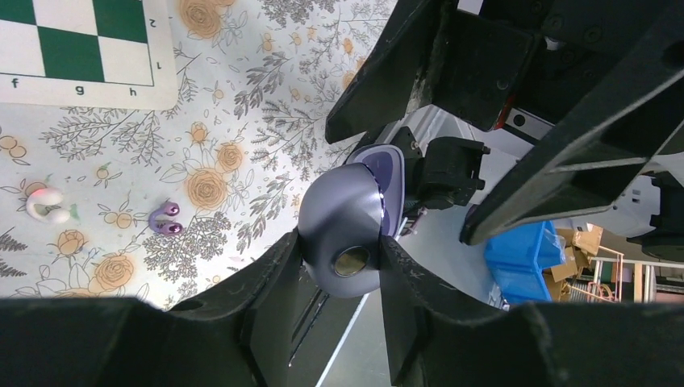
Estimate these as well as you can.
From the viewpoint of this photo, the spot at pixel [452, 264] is 692 millimeters away.
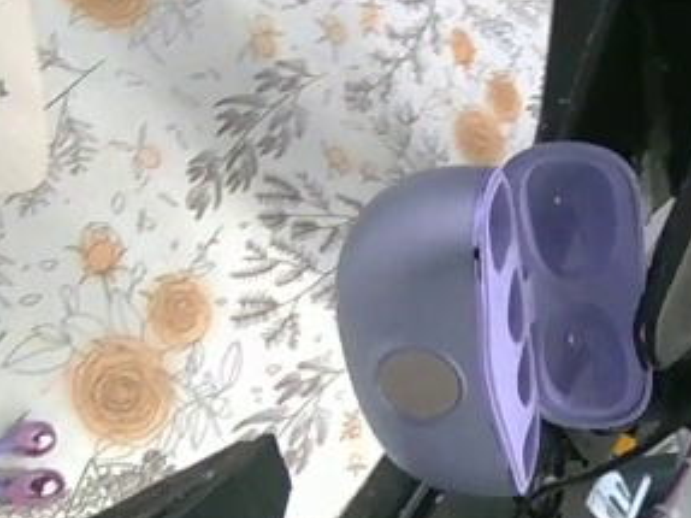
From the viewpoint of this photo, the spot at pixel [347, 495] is 475 millimeters away.
